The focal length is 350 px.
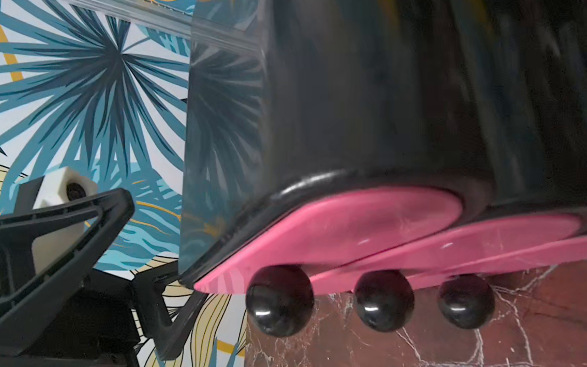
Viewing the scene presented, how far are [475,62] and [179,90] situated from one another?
67.3 centimetres

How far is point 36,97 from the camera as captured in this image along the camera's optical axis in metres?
0.589

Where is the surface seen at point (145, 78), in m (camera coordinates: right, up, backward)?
(-0.285, 0.185, -0.677)

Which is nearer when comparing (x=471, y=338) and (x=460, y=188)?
(x=460, y=188)

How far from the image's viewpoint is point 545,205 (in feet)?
0.345

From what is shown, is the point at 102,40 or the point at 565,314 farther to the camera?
the point at 102,40

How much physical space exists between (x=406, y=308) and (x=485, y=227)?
7.1cm

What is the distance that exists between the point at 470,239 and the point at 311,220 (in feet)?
0.208

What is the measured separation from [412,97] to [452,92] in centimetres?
1.2

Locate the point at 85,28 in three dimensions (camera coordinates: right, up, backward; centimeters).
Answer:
(-37.8, 26.0, -64.3)

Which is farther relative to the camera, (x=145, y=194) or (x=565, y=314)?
(x=145, y=194)

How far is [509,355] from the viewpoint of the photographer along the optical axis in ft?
0.684

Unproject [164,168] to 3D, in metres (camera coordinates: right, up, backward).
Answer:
(-0.247, 0.024, -0.664)

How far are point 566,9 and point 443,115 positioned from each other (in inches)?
4.40

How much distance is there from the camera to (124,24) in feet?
2.220

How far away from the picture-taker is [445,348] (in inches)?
9.73

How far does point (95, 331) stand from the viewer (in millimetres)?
211

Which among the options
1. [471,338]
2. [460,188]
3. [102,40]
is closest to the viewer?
[460,188]

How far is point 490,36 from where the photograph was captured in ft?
0.382

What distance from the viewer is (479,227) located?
0.368 feet

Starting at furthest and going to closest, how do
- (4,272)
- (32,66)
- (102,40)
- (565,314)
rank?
(102,40) > (32,66) > (565,314) > (4,272)

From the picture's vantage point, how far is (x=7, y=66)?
0.578m
